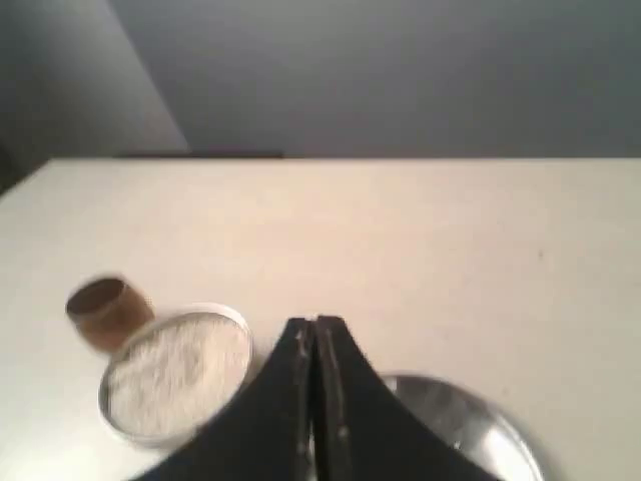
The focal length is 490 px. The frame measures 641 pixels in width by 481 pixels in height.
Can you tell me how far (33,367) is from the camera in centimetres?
58.3

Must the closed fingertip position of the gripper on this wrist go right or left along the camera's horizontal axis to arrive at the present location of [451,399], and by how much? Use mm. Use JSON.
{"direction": "right", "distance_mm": 107}

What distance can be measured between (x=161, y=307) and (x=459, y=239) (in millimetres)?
364

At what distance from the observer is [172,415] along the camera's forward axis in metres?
0.406

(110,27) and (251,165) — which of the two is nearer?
(251,165)

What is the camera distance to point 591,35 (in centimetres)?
75.4

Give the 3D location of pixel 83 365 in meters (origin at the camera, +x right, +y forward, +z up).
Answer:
(-0.266, 0.562, -0.164)

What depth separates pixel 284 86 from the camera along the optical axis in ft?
3.226

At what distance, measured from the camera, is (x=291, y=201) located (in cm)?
71.4

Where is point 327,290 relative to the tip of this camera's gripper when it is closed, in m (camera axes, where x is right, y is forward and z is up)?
(0.009, 0.431, -0.046)

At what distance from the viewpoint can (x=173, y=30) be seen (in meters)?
0.984

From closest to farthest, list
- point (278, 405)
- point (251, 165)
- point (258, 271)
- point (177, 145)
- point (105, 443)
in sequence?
point (278, 405) → point (105, 443) → point (258, 271) → point (251, 165) → point (177, 145)

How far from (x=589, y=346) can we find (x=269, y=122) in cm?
78.5

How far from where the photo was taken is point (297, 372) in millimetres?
89

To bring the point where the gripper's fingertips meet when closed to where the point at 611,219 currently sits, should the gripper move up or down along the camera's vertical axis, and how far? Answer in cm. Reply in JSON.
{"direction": "up", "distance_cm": 3.2}

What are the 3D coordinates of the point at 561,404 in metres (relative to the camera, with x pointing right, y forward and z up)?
(0.187, 0.386, -0.142)

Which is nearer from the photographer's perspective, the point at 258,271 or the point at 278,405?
the point at 278,405

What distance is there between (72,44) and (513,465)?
4.185 feet

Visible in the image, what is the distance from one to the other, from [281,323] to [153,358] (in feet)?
0.439

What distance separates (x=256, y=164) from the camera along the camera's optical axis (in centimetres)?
83.2

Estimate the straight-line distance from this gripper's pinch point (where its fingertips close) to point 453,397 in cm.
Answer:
32.0

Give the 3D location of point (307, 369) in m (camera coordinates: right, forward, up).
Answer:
(-0.002, 0.091, -0.027)

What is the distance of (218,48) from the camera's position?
38.42 inches

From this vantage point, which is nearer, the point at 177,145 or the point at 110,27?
the point at 110,27

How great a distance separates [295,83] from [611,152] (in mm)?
583

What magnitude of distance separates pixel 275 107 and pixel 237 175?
26.1 cm

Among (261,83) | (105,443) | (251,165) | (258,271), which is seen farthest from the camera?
(261,83)
